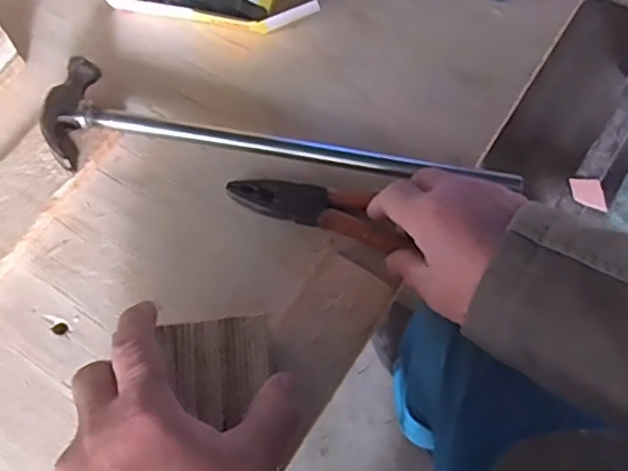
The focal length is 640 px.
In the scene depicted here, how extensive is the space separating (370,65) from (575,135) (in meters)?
0.87

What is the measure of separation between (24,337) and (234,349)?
0.18m

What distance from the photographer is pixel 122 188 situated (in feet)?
1.64

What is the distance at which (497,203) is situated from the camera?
382 mm

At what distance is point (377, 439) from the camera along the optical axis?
104.2 centimetres

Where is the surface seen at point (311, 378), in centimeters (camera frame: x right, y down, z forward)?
(-0.2, 9.7, 43.0)

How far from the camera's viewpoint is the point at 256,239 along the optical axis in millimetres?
484

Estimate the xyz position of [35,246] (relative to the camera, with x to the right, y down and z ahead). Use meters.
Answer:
(-0.208, 0.008, 0.480)

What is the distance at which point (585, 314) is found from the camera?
0.33 meters

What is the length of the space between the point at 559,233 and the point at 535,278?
0.03 m

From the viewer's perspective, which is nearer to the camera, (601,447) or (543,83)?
(601,447)

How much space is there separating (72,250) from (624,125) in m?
1.00

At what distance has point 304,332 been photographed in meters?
0.44

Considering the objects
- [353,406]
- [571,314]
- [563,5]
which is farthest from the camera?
[353,406]

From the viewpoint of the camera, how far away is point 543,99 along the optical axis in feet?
4.42

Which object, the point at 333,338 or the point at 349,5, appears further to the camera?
the point at 349,5

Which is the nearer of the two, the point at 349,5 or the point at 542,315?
the point at 542,315

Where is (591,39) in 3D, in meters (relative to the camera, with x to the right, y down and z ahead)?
(0.581, -0.412, 1.325)

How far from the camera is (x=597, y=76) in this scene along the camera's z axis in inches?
51.89

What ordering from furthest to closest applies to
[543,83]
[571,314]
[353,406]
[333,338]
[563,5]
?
[543,83] > [353,406] > [563,5] > [333,338] > [571,314]

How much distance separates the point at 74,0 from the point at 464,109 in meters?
0.36

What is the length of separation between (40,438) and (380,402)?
71.9 centimetres

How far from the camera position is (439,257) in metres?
0.38
